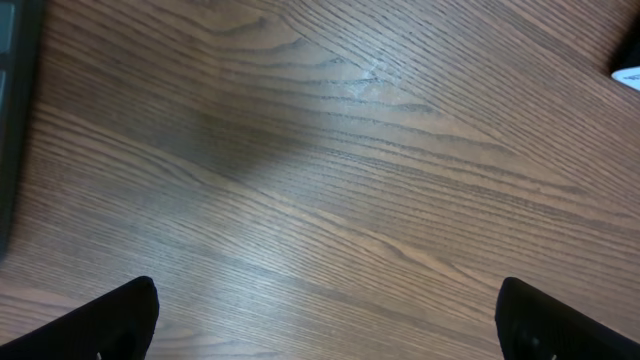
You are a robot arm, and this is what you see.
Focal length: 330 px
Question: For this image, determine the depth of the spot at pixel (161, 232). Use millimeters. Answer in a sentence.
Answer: The spot at pixel (161, 232) lies at roughly 275 millimeters from the camera.

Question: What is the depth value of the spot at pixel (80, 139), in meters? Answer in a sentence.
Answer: The camera sees the spot at pixel (80, 139) at a depth of 0.242 meters.

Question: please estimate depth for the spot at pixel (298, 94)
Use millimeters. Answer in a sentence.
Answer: The estimated depth of the spot at pixel (298, 94) from the camera is 250 millimeters.

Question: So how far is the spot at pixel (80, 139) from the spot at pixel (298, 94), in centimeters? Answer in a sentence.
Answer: As the crow flies, the spot at pixel (80, 139) to the spot at pixel (298, 94) is 16.7 centimeters.

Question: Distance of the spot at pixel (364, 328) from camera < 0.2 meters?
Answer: No.

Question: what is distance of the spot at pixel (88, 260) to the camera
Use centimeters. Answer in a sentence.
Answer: The distance between the lens and the spot at pixel (88, 260) is 27.5 centimeters.

